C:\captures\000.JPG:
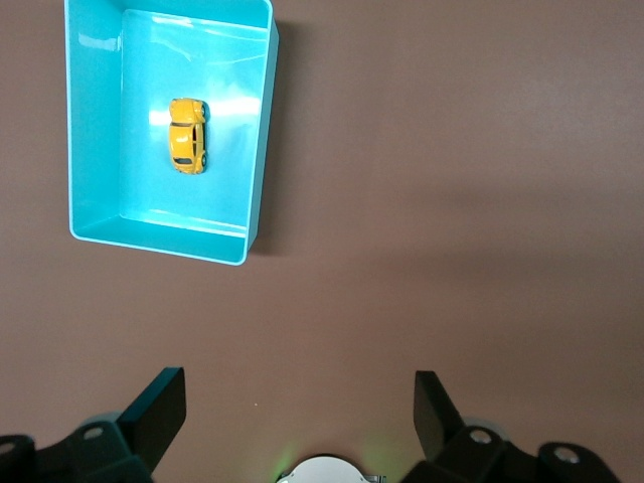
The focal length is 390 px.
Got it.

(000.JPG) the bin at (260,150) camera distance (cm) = 51.7
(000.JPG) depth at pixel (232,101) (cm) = 55.8
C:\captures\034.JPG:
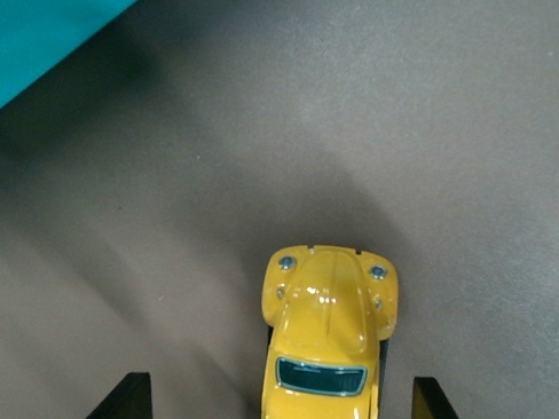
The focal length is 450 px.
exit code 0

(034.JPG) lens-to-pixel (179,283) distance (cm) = 18.0
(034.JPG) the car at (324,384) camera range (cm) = 14.4
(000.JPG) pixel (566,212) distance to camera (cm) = 57.0
